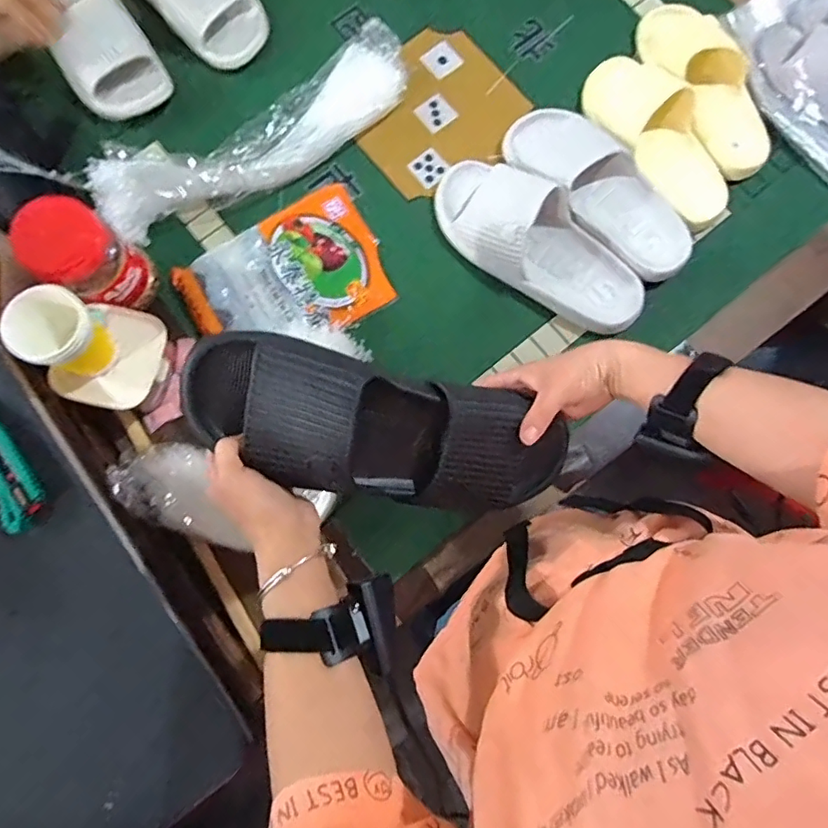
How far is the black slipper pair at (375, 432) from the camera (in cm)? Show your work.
Edges: (179, 385), (557, 477)
True size parallel to the image plane ≈ 30.3 cm
Size in pixels = √((557 − 179)² + (477 − 385)²) = 389 px
Focal length ≈ 550 px
Depth = focal length × true size ÷ size in pixels = 550 × 30.3 ÷ 389 = 42.8 cm
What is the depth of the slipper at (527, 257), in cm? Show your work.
Edges: (439, 182), (644, 305)
True size parallel to the image plane ≈ 29.3 cm
Size in pixels = √((644 − 439)² + (305 − 182)²) = 239 px
Depth = focal length × true size ÷ size in pixels = 550 × 29.3 ÷ 239 = 67.4 cm
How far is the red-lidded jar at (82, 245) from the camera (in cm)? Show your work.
Edges: (22, 206), (142, 309)
True size parallel to the image plane ≈ 17.9 cm
Size in pixels = √((142 − 22)² + (309 − 206)²) = 158 px
Depth = focal length × true size ÷ size in pixels = 550 × 17.9 ÷ 158 = 62.3 cm
